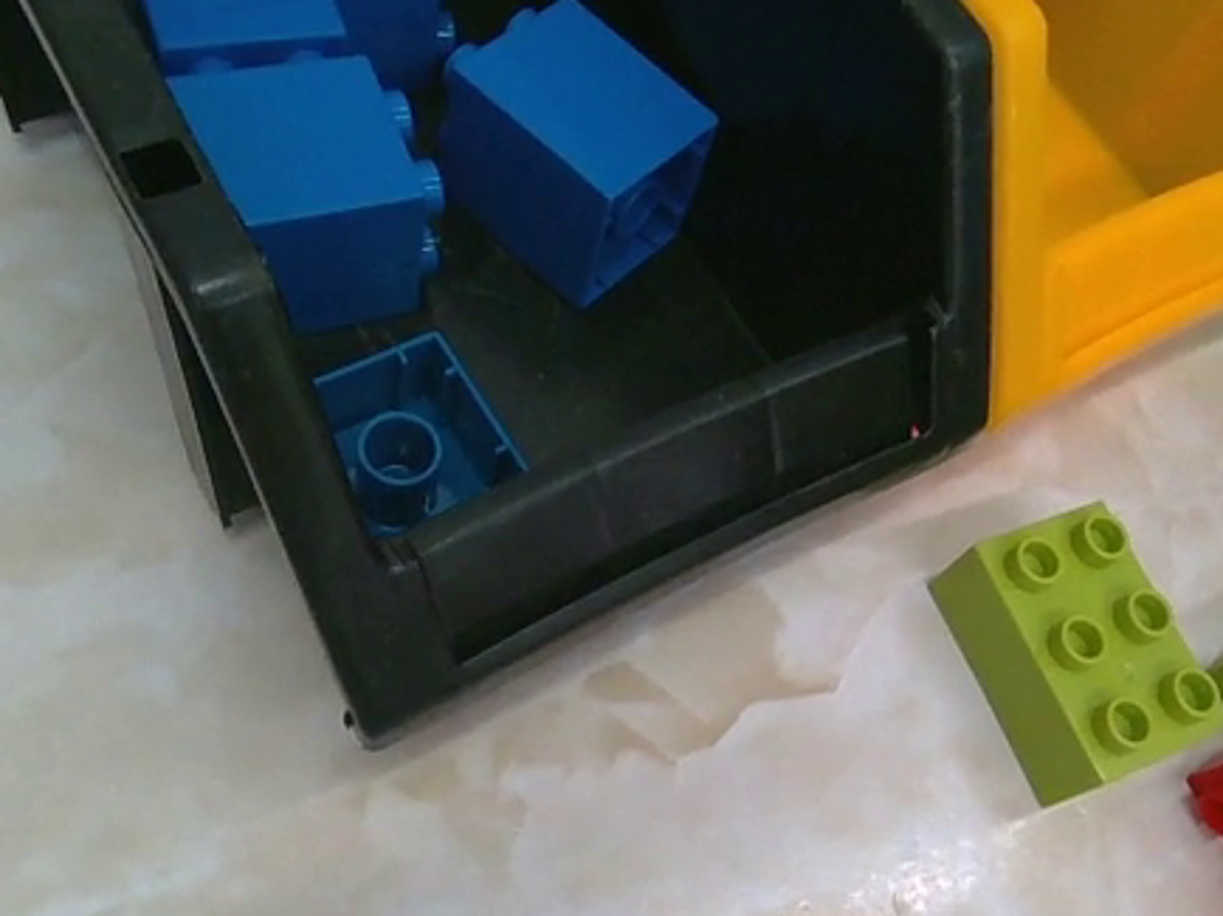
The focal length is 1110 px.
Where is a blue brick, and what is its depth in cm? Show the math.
Location: (573, 150)
Opposite edges: (456, 52), (674, 235)
Apparent size = √((674 − 456)² + (235 − 52)²) = 285 px
True size ≈ 5.3 cm
Depth = focal length × true size ÷ apparent size = 1110 × 5.3 ÷ 285 = 20.6 cm
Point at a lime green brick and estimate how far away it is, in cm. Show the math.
Location: (1069, 638)
Opposite edges: (1017, 533), (1140, 767)
Apparent size = √((1140 − 1017)² + (767 − 533)²) = 264 px
True size ≈ 4.6 cm
Depth = focal length × true size ÷ apparent size = 1110 × 4.6 ÷ 264 = 19.3 cm
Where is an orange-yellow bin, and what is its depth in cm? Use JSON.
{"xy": [1199, 80], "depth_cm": 25.1}
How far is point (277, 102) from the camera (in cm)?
18.1
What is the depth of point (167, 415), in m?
0.193
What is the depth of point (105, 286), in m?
0.200
